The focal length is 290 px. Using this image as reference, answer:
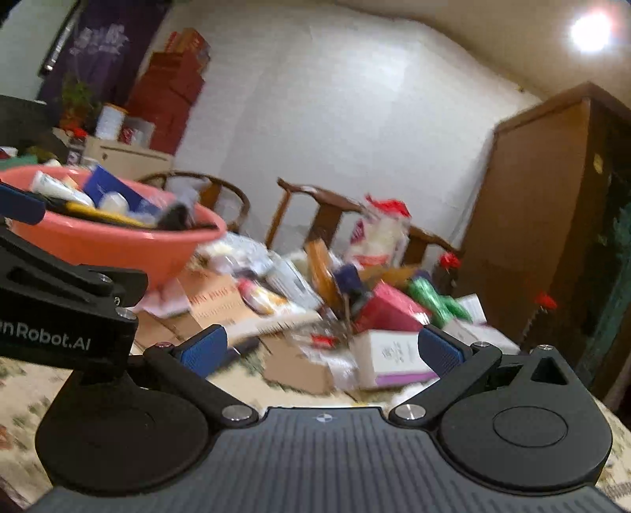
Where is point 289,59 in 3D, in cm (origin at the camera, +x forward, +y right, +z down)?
(145.7, -21.2, -115.4)

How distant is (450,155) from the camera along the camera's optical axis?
4.923ft

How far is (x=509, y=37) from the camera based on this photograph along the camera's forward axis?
43.04 inches

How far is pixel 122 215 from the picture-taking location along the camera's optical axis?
0.286m

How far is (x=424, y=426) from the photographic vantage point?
0.178ft

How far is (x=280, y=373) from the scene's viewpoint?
0.285m

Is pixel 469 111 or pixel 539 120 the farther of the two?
pixel 469 111

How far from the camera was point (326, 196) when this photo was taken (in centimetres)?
117.9

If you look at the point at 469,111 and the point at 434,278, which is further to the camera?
the point at 469,111

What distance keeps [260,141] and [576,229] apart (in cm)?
156.3

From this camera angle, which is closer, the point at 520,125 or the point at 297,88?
the point at 520,125

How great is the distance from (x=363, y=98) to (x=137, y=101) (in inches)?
49.27

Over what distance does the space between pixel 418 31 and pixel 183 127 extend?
1.536m

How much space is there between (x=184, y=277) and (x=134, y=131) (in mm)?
1263

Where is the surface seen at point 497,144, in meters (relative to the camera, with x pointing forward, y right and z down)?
(1.439, 1.017, -0.655)

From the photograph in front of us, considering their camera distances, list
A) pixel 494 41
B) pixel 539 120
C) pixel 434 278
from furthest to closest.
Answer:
pixel 494 41
pixel 539 120
pixel 434 278

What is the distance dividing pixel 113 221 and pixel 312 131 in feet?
4.616

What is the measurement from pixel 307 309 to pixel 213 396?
1.195 feet

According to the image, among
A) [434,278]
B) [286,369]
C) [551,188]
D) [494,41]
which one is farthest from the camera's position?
[494,41]

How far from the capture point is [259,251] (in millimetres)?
685

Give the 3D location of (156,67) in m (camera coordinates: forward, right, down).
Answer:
(1.174, -0.923, -1.025)

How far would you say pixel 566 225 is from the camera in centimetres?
75.7

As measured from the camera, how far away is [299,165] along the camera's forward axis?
1.530 meters
